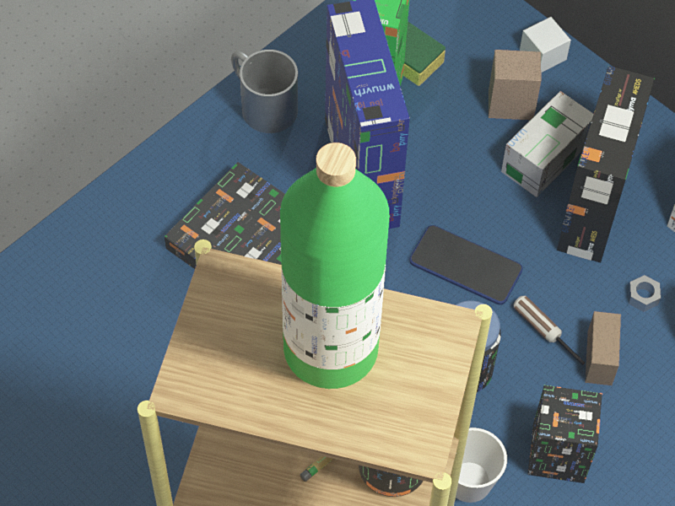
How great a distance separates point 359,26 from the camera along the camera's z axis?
83.62 inches

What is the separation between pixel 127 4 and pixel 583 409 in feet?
6.024

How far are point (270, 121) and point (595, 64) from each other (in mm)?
480

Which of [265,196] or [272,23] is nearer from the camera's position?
[265,196]

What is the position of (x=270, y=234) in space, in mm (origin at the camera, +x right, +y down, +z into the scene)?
(-89, -24, 2227)

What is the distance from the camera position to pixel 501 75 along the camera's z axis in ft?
7.508

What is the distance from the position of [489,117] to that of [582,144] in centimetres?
13.8

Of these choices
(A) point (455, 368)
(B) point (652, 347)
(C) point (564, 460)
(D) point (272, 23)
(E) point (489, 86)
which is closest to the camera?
(A) point (455, 368)

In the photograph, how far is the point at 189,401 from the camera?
1.526 m

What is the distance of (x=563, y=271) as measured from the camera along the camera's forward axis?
2.242 m

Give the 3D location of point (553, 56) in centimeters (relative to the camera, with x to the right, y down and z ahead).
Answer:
(30.6, -27.8, 239.0)

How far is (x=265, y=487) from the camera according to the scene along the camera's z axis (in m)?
1.777

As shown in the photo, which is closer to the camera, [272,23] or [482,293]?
[482,293]

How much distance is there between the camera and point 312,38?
7.983ft

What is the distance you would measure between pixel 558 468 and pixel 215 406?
26.41 inches

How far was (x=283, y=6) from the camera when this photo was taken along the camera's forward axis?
3544 millimetres

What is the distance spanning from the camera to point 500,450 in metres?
2.034
